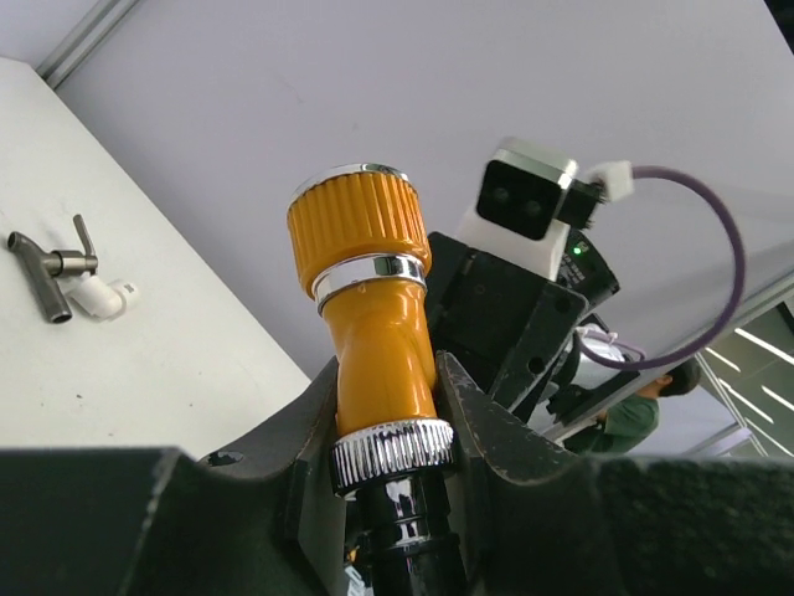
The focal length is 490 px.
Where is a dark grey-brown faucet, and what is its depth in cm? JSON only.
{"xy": [42, 266], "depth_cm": 49.6}
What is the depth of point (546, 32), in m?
0.727
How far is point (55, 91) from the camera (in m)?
0.773
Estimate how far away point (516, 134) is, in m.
0.772
